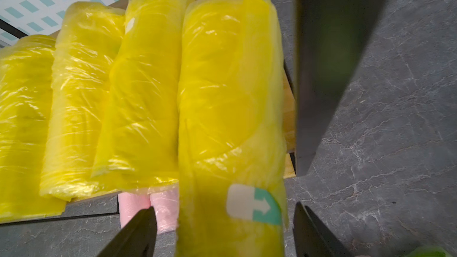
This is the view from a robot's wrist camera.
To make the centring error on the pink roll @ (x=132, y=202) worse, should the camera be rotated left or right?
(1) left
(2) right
2
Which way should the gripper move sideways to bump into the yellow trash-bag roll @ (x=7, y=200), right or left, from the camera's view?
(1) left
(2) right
1
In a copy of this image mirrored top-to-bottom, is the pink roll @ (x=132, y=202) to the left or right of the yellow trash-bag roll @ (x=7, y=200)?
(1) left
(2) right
2
